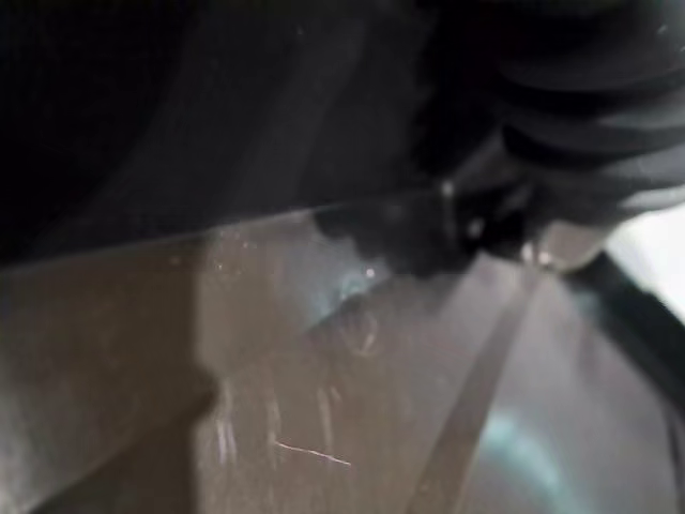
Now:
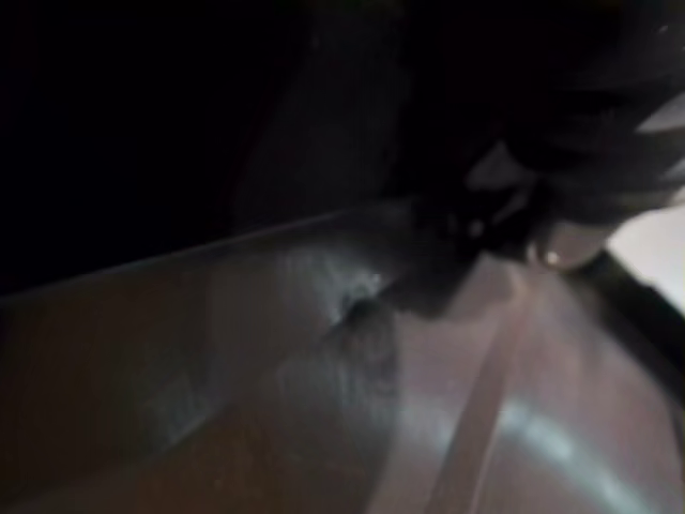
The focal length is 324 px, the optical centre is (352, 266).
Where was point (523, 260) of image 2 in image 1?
on the gripper
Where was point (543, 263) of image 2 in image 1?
on the gripper
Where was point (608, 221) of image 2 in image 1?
on the gripper
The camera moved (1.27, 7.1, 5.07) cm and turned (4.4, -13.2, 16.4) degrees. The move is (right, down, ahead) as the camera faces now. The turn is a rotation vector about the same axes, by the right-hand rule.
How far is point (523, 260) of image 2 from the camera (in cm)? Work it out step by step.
Match in image 1: it moves with the camera, so can't triangulate
Depth ≈ 10.0 cm
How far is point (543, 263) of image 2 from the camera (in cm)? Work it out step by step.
Match in image 1: it moves with the camera, so can't triangulate
Depth ≈ 9.6 cm
